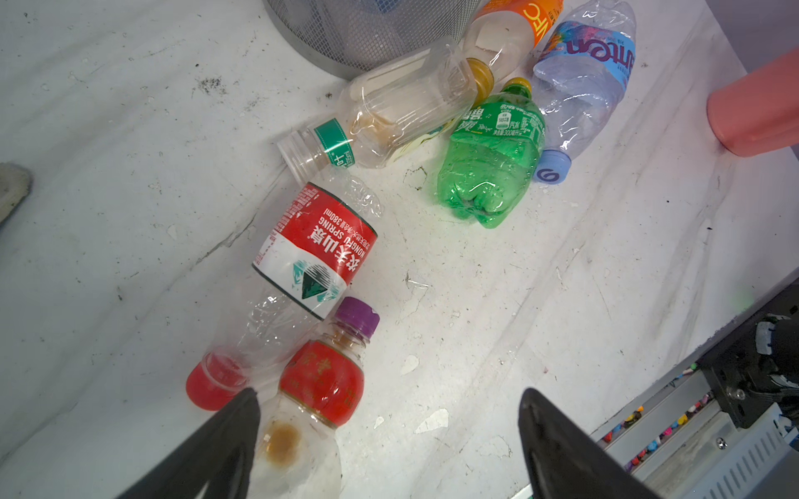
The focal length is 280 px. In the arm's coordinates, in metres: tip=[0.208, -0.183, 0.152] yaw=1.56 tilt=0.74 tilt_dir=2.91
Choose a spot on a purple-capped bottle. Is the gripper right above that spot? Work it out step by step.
Purple-capped bottle: pixel (321, 385)
Going straight down, the gripper lands at: (361, 367)
Gap right in the image ≈ -0.024 m
Gap up in the image ≈ -0.008 m
Image right, in the arm's axes = (cos(yaw), sin(yaw)) = (cos(1.56), sin(1.56)) = (0.011, 1.000)
Image up, in the arm's axes = (-sin(yaw), cos(yaw)) = (-1.000, 0.011)
Move = gap right × image right + gap up × image up = -0.024 × (0.011, 1.000) + (-0.008) × (-1.000, 0.011) = (0.008, -0.024) m
Goal = tip + move = (0.208, -0.183) + (0.008, -0.024) = (0.216, -0.207) m
Distance to move = √(0.008² + (-0.024)²) = 0.025 m
Lined up (within 0.02 m)? 0.025 ≥ 0.02, so no
